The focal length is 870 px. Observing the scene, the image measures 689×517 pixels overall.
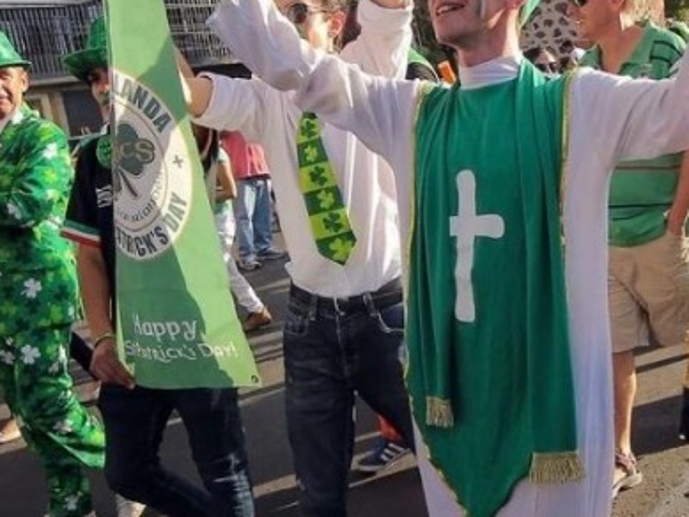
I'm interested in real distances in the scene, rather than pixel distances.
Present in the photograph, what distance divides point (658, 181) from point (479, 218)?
1.95 meters

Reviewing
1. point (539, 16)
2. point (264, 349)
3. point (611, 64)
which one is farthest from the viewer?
point (539, 16)

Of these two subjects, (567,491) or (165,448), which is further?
(165,448)

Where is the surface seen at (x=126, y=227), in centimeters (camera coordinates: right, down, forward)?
(-59, -9, 247)

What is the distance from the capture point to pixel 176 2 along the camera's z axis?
3786 centimetres

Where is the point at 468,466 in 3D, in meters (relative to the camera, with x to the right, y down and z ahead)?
(0.26, 0.42, 1.79)

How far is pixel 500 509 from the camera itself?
5.73 feet

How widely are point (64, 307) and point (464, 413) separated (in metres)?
2.51

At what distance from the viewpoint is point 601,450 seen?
178 cm

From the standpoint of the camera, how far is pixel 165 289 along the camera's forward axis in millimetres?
2444

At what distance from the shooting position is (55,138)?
11.9 ft

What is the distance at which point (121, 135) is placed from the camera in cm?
244

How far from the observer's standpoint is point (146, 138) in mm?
2425

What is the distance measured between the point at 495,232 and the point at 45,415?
8.71 feet

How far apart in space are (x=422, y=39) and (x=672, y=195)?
23482 mm

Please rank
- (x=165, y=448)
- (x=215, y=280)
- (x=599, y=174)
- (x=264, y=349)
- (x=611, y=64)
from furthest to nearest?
1. (x=264, y=349)
2. (x=165, y=448)
3. (x=611, y=64)
4. (x=215, y=280)
5. (x=599, y=174)

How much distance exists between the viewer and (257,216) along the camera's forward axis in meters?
9.77

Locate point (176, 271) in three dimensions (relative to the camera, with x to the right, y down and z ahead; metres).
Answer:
(-0.45, 0.03, 2.43)

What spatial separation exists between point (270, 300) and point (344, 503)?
5359mm

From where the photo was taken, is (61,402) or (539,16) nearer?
(61,402)

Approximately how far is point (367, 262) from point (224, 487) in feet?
2.86

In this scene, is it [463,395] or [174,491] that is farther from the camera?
[174,491]

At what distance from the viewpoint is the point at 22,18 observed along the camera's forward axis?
34985 mm
